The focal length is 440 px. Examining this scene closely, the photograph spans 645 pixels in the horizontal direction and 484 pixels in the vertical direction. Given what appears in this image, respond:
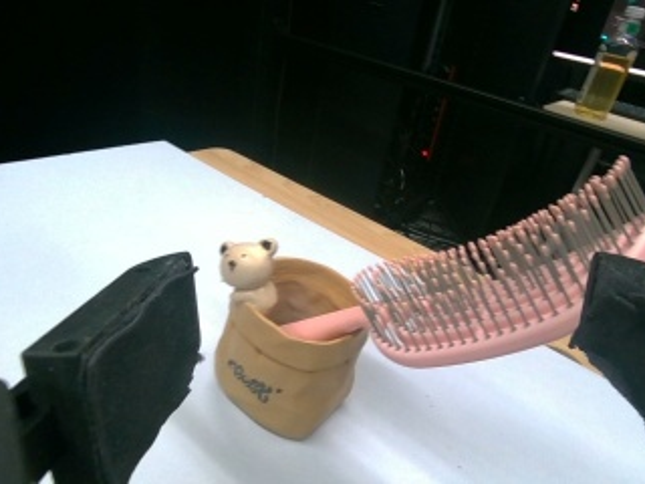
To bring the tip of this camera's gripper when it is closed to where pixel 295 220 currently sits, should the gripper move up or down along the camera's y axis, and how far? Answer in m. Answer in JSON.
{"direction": "up", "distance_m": 0.032}

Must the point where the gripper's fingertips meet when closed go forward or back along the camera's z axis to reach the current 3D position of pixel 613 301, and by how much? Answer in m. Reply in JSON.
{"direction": "back", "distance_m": 0.037}

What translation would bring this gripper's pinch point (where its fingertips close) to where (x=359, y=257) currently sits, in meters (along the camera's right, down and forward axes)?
(0.021, 0.007, 0.323)

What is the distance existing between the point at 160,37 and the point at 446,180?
1.25 metres

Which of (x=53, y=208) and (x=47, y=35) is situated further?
(x=47, y=35)

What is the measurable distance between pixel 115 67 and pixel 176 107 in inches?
8.24

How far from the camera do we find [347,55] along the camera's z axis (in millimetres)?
1176

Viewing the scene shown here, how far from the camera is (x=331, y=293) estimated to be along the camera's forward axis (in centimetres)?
26.7

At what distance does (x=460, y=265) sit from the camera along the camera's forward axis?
174mm

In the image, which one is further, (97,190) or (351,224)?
(351,224)

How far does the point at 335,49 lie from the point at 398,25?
1.004ft

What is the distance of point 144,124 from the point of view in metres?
1.30

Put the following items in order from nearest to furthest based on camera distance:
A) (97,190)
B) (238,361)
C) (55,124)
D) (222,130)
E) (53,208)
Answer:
(238,361) → (53,208) → (97,190) → (55,124) → (222,130)

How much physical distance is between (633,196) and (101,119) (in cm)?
132.4

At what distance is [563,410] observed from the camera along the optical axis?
299 mm

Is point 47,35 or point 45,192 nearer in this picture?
point 45,192

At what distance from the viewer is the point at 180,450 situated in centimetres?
23.6

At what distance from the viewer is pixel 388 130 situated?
1519 millimetres

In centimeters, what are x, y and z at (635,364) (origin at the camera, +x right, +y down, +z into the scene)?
(5.4, 2.1, 7.1)

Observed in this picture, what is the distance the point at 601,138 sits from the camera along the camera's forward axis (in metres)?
0.88

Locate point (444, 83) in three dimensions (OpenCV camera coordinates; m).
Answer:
(0.297, -0.383, 1.041)

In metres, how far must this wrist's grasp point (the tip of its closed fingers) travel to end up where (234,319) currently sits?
0.14

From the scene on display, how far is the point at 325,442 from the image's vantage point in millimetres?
251

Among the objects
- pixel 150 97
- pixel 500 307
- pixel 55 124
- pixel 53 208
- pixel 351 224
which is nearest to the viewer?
pixel 500 307

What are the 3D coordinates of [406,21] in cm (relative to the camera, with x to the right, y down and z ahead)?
(26.5, -69.3, 135.6)

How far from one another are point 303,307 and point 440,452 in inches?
4.73

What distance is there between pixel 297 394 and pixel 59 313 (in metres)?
0.19
